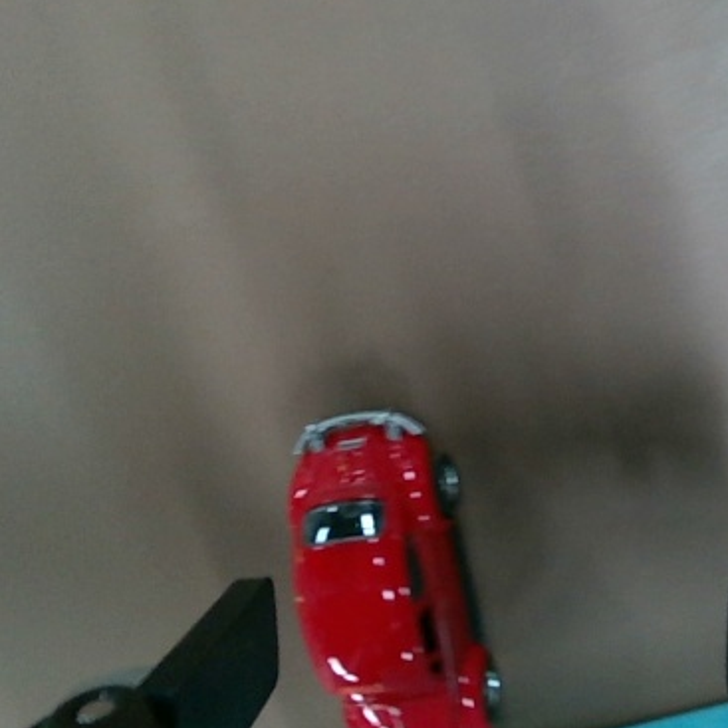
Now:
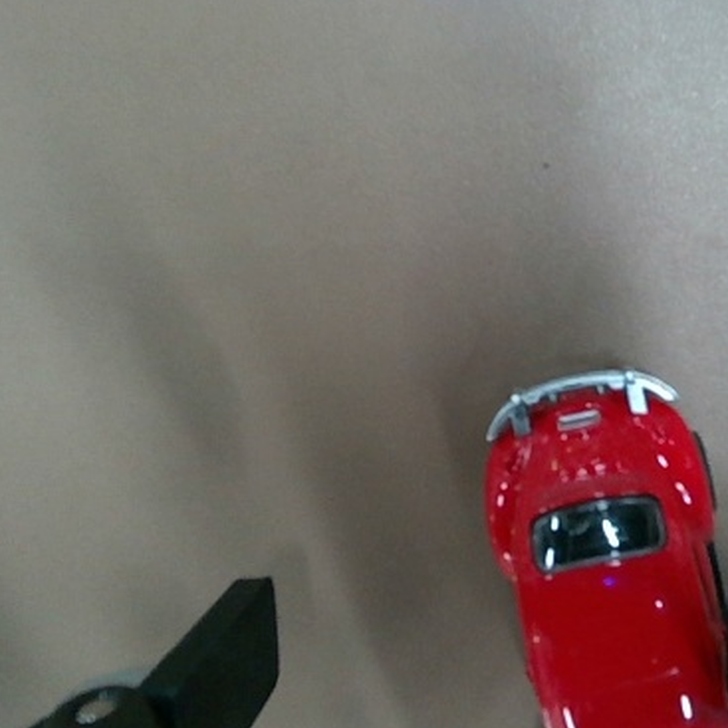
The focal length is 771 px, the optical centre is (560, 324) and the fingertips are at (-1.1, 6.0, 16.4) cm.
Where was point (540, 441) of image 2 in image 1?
[325, 457]
